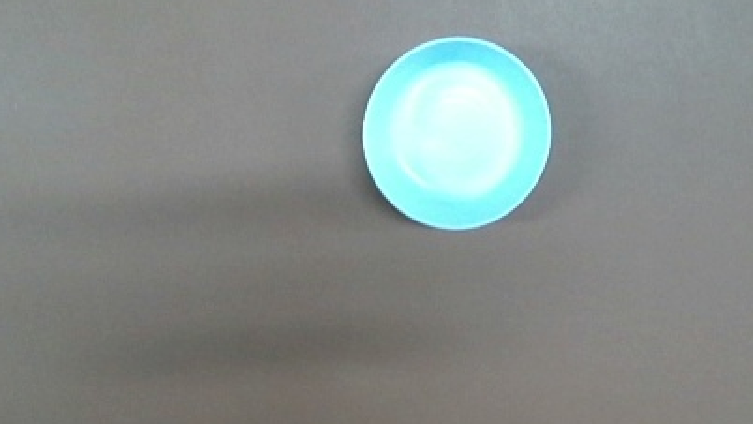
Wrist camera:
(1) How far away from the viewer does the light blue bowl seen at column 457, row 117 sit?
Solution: The light blue bowl seen at column 457, row 117 sits about 49.2 cm away.
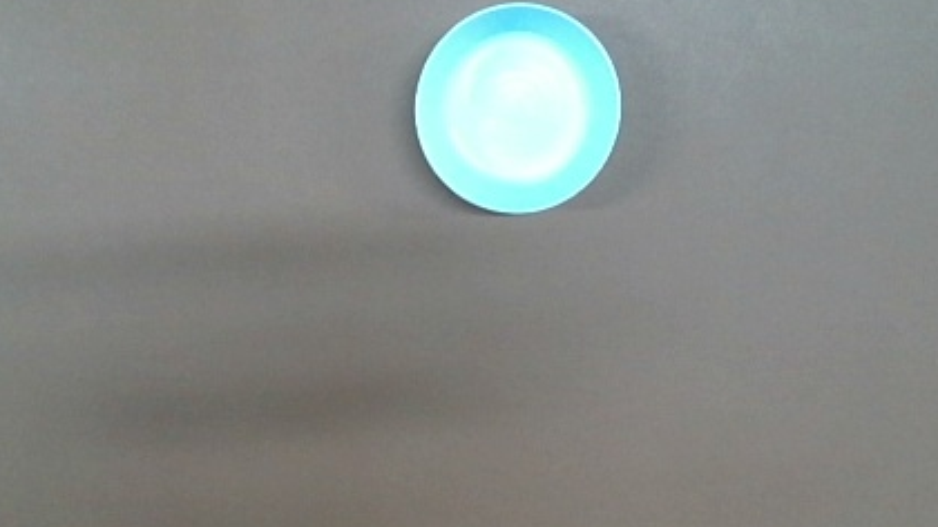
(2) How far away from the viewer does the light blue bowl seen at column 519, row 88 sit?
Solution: The light blue bowl seen at column 519, row 88 sits about 53.4 cm away.
